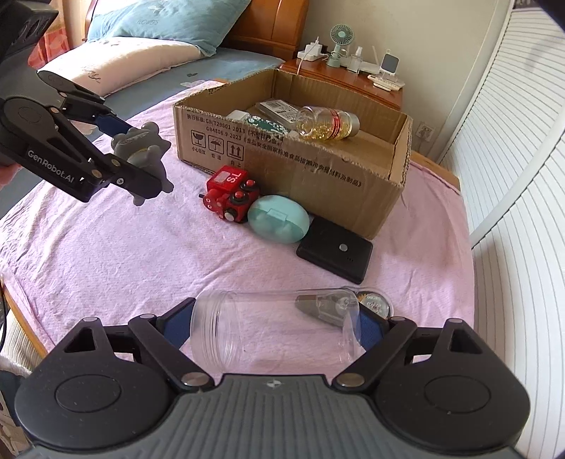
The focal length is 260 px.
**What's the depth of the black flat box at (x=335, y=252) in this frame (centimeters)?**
It's 24.1 cm away.

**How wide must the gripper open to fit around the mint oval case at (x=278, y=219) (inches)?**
Probably around 2.3 in.

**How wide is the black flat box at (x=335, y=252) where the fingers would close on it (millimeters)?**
Just about 66 mm.

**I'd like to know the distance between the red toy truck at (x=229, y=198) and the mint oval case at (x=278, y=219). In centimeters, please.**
I'd say 5.0 cm.

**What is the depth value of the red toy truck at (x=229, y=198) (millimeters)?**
241 mm.

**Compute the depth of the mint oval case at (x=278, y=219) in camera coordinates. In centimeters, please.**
23.9 cm, roughly.

